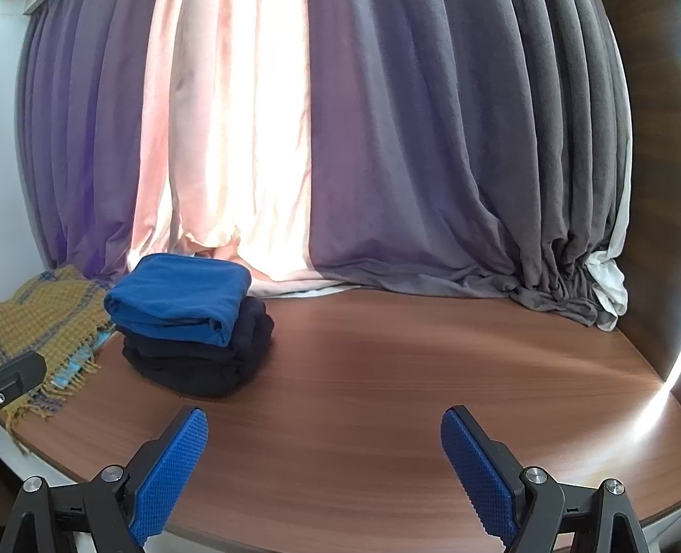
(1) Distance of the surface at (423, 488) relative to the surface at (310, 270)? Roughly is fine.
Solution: About 0.57 m
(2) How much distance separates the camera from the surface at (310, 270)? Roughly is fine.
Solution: About 0.77 m
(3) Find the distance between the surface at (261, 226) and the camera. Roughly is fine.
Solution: About 0.67 m
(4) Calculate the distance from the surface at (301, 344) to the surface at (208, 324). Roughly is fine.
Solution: About 0.20 m
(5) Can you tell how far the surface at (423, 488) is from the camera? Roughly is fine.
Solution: About 0.28 m
